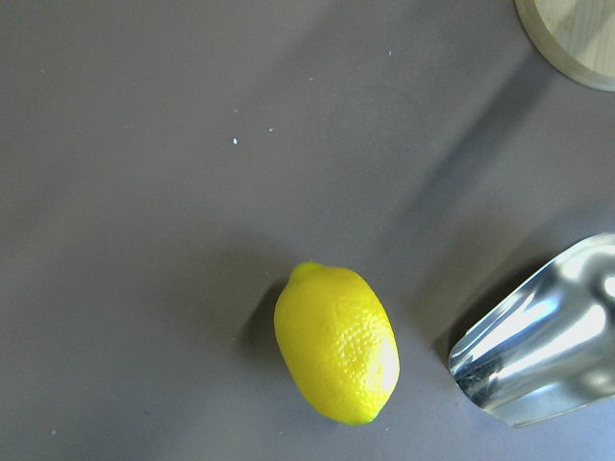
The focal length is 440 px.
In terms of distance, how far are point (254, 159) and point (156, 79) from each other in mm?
77

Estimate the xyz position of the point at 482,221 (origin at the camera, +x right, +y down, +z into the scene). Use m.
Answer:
(0.119, -0.005, 0.303)

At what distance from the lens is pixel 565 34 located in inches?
12.23

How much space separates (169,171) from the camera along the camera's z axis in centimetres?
27.0

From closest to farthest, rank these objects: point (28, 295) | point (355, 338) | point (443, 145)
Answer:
1. point (355, 338)
2. point (28, 295)
3. point (443, 145)

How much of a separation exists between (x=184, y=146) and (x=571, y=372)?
0.28 metres

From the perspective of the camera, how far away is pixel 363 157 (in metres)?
0.29

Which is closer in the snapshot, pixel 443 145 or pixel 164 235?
pixel 164 235

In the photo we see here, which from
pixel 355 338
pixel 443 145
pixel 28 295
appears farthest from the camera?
pixel 443 145

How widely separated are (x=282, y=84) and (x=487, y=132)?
0.14 metres

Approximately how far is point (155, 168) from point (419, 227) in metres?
0.17

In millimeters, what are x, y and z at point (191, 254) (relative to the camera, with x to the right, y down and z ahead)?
(-71, 15, 270)

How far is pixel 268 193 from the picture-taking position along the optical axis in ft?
0.92

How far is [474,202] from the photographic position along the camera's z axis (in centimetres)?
30.3

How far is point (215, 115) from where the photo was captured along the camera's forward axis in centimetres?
27.7

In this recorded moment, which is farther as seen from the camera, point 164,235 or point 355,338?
point 164,235

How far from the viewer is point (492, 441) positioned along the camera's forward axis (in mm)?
296

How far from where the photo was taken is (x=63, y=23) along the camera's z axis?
0.26 metres

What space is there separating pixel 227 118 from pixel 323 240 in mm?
98

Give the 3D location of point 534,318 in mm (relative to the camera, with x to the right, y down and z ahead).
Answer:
(144, 57, 282)

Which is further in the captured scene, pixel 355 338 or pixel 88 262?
pixel 88 262

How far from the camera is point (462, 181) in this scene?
302 mm

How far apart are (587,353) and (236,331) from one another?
221 millimetres
